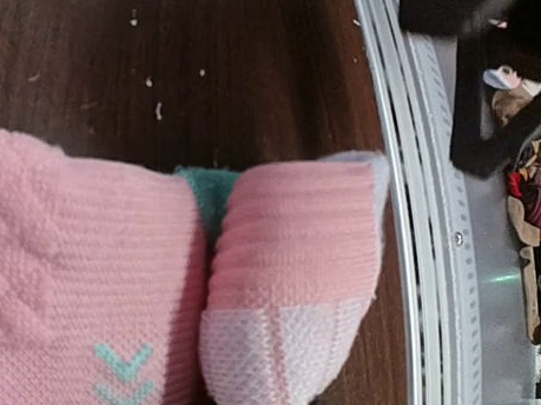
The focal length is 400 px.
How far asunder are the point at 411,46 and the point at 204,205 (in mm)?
246

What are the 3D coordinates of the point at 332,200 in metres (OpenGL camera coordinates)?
(0.014, 0.000, -0.087)

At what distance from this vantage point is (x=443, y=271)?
24.0 cm

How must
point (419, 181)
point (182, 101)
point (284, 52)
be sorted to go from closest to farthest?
point (182, 101) < point (284, 52) < point (419, 181)

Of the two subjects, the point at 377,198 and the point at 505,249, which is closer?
the point at 377,198

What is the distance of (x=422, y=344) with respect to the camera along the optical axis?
0.20m

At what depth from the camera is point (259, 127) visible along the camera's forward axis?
13.7cm

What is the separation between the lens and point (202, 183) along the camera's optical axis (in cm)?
9.3

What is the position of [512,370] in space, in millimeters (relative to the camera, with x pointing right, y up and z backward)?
(280, -193, -373)

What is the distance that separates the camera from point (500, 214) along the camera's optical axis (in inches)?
15.64

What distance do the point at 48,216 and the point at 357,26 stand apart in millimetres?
209

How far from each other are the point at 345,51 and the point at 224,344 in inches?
6.71

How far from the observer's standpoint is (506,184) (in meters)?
0.46

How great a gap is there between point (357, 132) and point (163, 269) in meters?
0.14

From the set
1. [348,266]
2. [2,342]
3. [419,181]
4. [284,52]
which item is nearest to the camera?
[2,342]

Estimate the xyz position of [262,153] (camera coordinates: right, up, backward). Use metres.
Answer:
(-0.003, 0.017, -0.135)

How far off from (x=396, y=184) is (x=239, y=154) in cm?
11.2

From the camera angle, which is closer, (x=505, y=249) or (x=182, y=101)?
(x=182, y=101)

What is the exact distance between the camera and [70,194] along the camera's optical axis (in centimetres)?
6.5

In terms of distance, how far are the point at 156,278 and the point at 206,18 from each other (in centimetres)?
9.4

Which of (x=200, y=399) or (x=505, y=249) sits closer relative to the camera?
(x=200, y=399)

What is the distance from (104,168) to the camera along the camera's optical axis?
0.07 metres

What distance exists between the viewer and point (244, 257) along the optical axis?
3.13 inches
